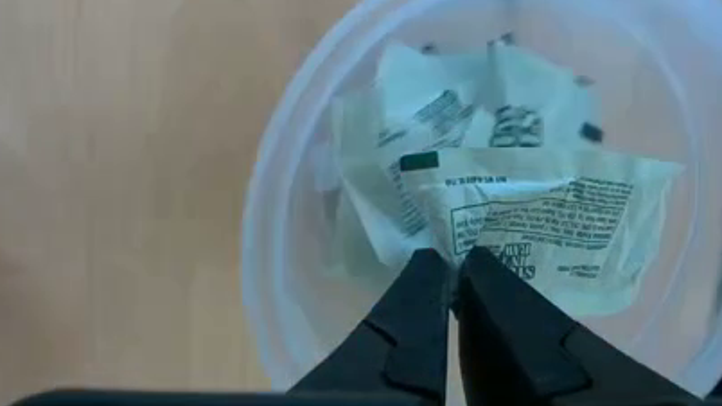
How much distance separates the camera from pixel (67, 60)?
1) 241 mm
2) 70 mm
3) 130 mm
3
Depth estimate for pixel (182, 169), please.
1) 141 mm
2) 218 mm
1
depth of pixel (516, 367)
1) 94 mm
2) 47 mm
3) 66 mm
4) 33 mm
3
Range to pixel (123, 340)?
1) 247 mm
2) 148 mm
2
What's the depth to pixel (212, 259)?
1) 265 mm
2) 471 mm
3) 148 mm
4) 840 mm
3
